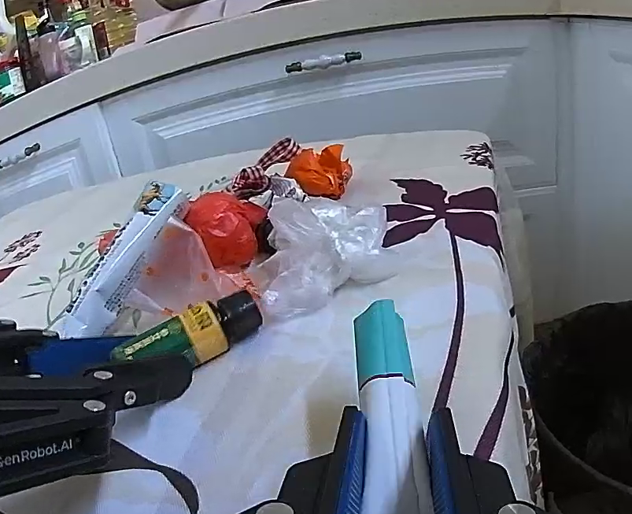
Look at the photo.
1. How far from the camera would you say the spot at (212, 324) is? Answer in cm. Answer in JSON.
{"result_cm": 20.5}
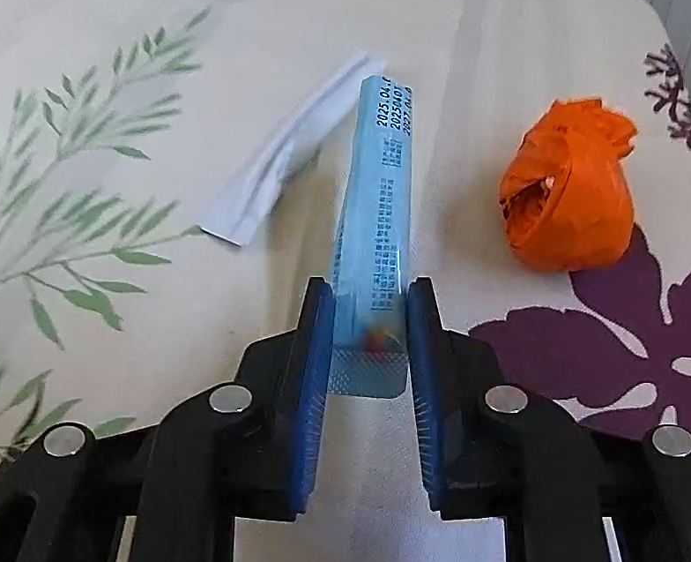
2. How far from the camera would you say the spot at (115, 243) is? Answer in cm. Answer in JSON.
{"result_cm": 18.0}
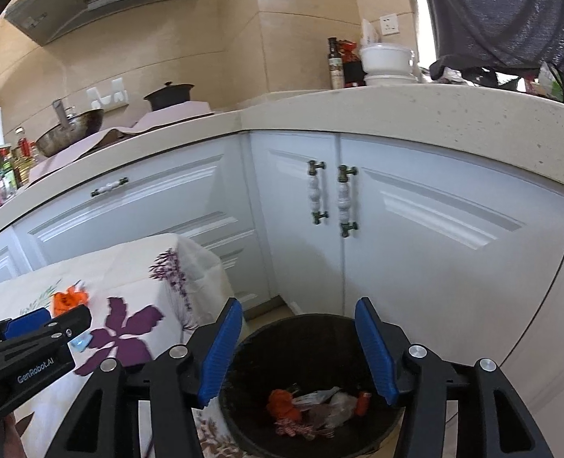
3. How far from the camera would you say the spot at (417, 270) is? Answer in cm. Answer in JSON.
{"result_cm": 30.2}
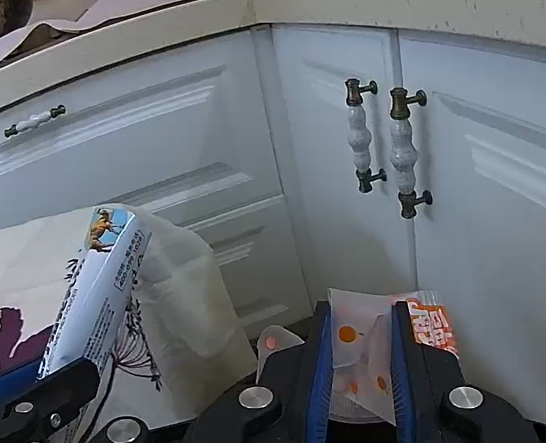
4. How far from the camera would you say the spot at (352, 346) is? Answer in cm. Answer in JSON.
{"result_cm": 12.3}
